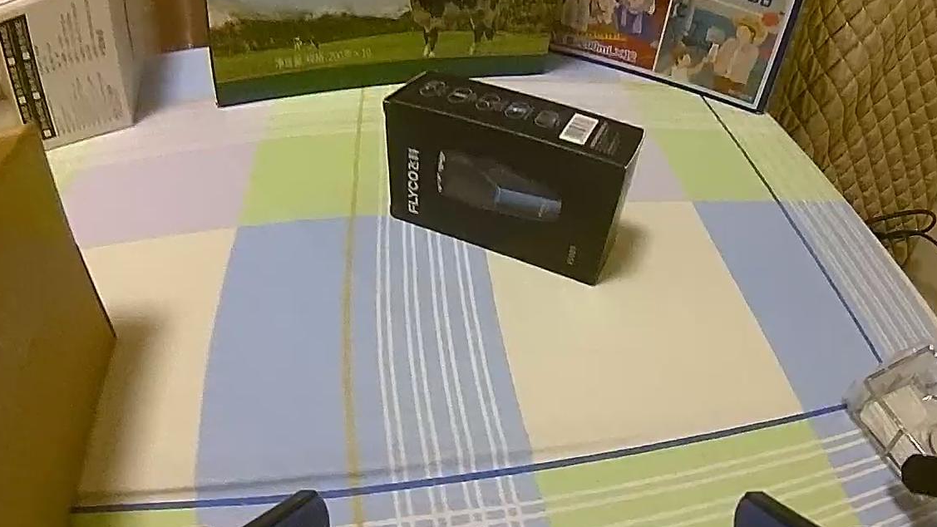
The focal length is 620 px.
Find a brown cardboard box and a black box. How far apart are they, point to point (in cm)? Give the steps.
Brown cardboard box: at (10, 308), depth ≈ 16.3 cm
Black box: at (514, 173), depth ≈ 29.7 cm
Offset across the image ≈ 19.2 cm
Depth offset = 29.7 − 16.3 = 13.4 cm
Straight-line distance = √(offset across the image² + depth offset²) = √(19.2² + 13.4²) = 23.4 cm
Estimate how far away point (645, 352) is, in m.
0.31
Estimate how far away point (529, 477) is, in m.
0.25
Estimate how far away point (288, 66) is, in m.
0.40
